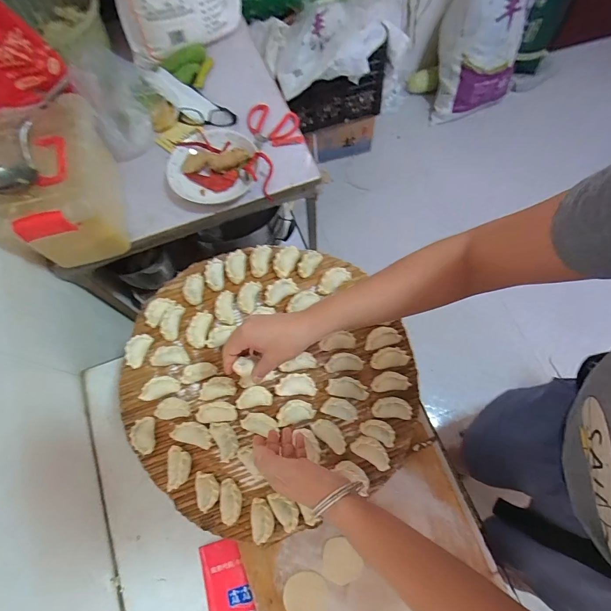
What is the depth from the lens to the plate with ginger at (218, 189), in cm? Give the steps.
Edges: (166, 179), (255, 179)
Real size parallel to the image plane ~ 19.3 cm
Apparent size = 255 - 166 = 89 px
Focal length ~ 330 px
Distance from the camera = focal length * real size / apparent size = 330 * 19.3 / 89 = 71.6 cm
